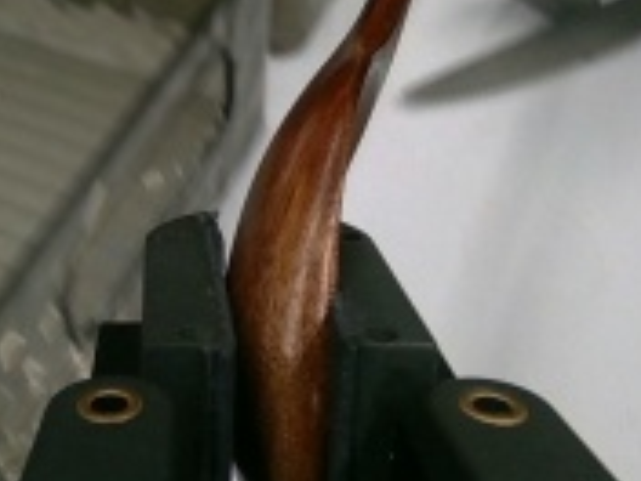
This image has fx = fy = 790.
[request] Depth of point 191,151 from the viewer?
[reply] 0.212 meters
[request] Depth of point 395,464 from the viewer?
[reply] 0.081 meters
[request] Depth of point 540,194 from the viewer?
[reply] 0.260 meters
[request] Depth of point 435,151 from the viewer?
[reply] 0.267 meters
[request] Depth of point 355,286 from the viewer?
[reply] 0.091 meters
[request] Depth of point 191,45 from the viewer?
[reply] 0.179 meters
